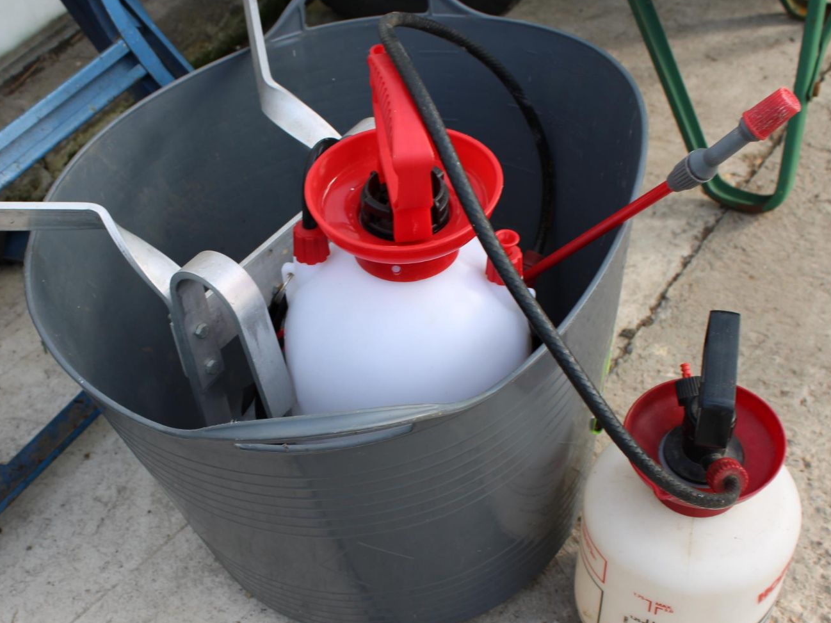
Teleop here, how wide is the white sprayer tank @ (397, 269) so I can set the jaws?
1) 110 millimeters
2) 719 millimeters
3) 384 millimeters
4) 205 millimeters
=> 4)
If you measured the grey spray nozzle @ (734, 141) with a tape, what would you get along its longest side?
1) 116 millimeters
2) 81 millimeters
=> 1)
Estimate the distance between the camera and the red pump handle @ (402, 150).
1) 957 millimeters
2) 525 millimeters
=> 1)
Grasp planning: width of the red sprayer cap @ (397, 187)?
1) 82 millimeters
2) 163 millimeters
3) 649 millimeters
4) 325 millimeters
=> 2)
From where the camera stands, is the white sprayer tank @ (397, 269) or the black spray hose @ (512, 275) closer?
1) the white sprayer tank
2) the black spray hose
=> 2)
